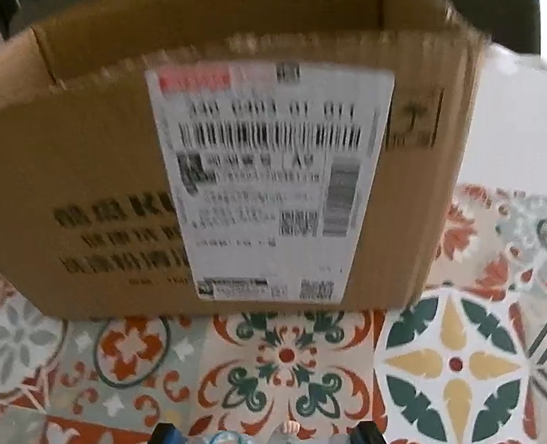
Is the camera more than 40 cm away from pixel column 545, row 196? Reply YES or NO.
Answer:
NO.
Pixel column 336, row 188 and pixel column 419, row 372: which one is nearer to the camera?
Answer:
pixel column 336, row 188
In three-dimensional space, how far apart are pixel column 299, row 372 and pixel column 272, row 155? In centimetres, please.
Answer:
11.8
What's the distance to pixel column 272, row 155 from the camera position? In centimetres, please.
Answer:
14.4
